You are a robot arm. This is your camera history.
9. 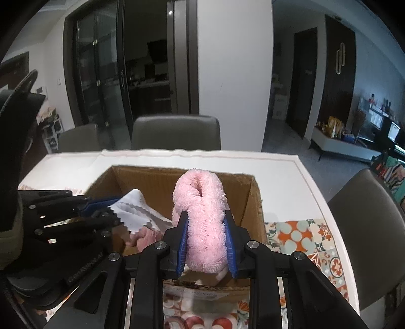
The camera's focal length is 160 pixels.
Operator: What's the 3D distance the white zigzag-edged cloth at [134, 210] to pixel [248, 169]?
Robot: 38.5 cm
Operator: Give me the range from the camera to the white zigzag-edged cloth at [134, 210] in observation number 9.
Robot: 13.9 cm
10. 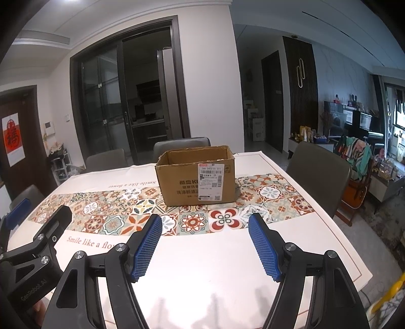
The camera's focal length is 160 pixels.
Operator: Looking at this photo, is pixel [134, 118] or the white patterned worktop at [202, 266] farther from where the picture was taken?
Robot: pixel [134, 118]
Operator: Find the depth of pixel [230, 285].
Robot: 24.9 cm
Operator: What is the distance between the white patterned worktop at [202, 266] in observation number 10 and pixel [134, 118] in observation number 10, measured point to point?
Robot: 407.7 cm
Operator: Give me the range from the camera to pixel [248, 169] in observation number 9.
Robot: 46.3 cm
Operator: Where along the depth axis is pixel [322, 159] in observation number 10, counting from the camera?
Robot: 49.6 cm
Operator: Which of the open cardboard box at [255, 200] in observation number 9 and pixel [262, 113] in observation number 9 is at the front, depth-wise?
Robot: the open cardboard box at [255, 200] in observation number 9
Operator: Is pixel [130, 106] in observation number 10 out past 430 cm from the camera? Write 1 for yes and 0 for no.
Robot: 0
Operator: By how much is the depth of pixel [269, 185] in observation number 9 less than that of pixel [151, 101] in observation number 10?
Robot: 296.8 cm
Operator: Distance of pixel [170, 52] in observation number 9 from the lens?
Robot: 111.5 cm
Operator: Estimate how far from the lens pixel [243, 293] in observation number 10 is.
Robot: 22.7 cm
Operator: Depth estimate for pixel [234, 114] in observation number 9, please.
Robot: 123.2 cm
